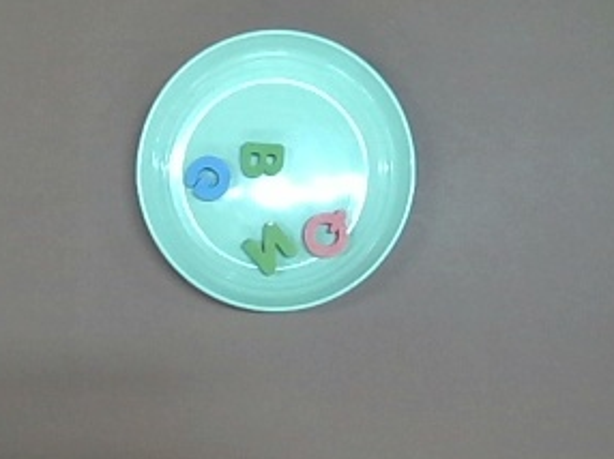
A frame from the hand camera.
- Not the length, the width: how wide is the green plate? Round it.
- About 20 centimetres.
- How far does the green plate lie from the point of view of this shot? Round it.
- It's roughly 61 centimetres from the lens.
